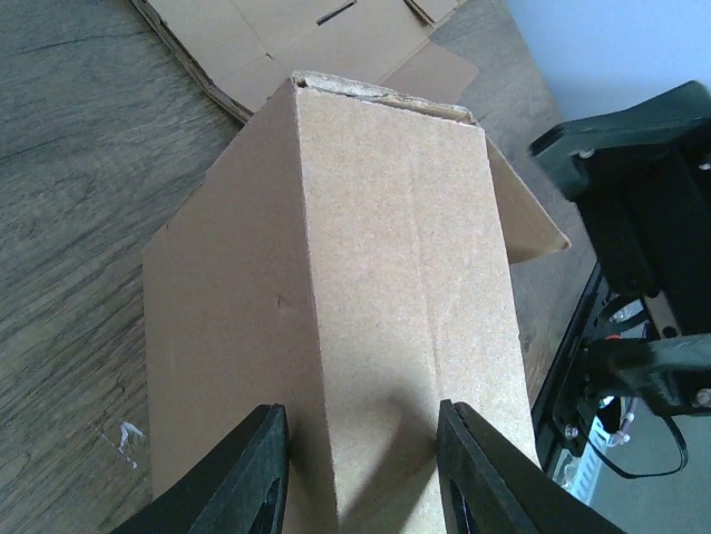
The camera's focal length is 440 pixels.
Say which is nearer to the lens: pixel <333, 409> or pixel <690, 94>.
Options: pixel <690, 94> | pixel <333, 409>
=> pixel <333, 409>
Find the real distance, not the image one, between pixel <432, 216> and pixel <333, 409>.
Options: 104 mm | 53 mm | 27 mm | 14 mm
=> 53 mm
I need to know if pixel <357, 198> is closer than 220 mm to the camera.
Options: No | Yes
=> Yes
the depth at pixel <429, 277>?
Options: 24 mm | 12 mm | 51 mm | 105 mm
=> 105 mm
